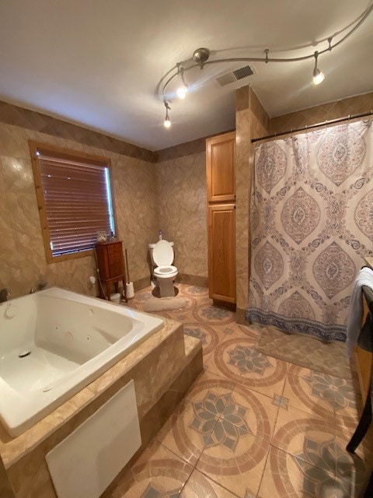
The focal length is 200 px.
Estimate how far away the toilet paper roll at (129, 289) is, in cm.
303.5
